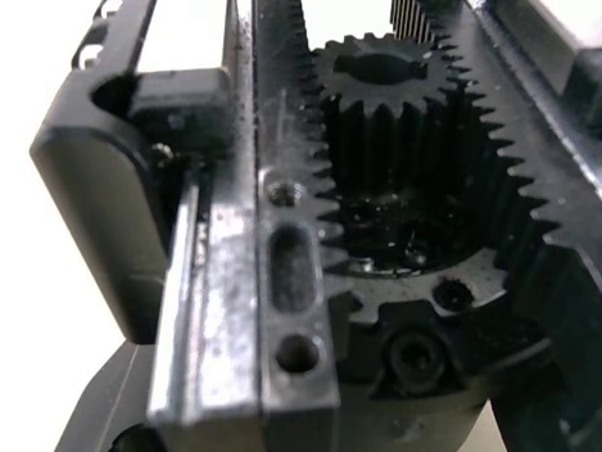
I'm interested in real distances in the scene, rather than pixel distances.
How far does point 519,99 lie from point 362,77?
0.87 inches

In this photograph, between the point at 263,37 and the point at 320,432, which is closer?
the point at 320,432

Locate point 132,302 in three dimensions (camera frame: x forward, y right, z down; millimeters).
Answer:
(62, -21, 9)

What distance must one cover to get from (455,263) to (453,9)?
0.04m

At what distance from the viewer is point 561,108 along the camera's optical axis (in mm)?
57

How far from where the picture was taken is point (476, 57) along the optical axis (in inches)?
2.52

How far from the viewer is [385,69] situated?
7.0 cm

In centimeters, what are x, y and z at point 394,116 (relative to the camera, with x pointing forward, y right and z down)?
(6.3, 1.2, -1.4)

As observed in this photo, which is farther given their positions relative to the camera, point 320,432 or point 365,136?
point 365,136

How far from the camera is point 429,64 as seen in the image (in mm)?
67

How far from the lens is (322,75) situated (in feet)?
0.23

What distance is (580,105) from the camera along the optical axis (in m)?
0.06

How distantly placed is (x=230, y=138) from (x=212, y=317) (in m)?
0.02

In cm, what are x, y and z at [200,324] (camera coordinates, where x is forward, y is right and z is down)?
(5.1, -1.0, 1.0)

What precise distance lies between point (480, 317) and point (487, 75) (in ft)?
0.10

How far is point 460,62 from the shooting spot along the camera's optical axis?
6.3 centimetres

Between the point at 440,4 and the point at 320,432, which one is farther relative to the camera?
the point at 440,4

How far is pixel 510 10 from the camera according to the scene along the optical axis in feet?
0.21

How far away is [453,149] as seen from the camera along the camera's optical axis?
0.212 ft

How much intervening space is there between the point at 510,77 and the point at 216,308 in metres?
0.04
